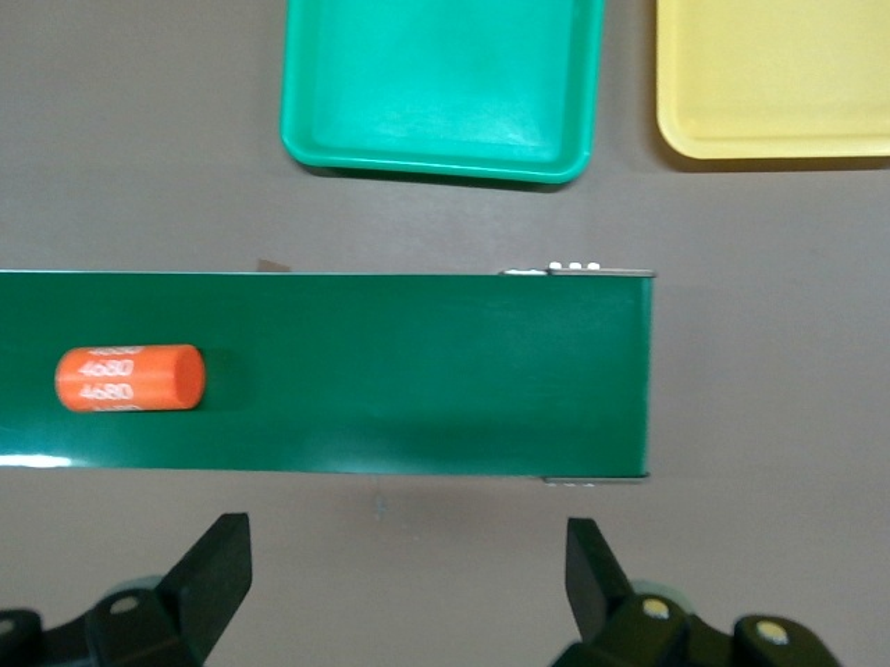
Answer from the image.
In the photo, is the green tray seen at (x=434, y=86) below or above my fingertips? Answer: above
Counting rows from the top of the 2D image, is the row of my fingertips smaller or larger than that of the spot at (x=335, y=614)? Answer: smaller
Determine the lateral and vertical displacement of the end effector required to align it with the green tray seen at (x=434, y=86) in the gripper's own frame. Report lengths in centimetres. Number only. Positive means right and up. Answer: [0.2, 23.5]
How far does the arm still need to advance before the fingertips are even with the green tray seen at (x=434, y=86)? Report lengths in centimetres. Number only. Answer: 31.9
